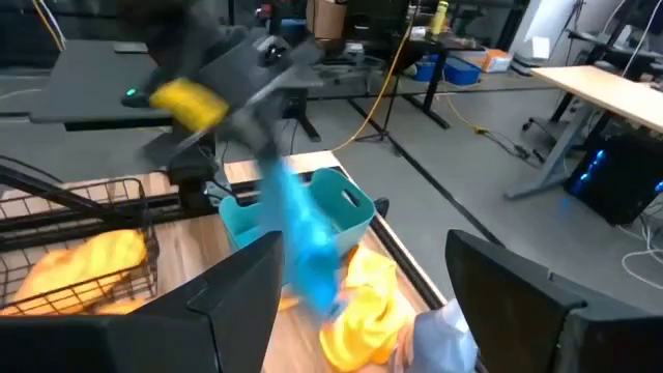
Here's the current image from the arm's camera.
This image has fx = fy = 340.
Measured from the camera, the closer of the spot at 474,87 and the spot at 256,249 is the spot at 256,249.
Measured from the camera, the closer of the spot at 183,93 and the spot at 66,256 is the spot at 183,93.
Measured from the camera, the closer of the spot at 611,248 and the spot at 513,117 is the spot at 611,248.
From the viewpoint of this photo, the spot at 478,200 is 8.1 feet away.
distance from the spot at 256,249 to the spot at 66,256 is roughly 2.1 feet
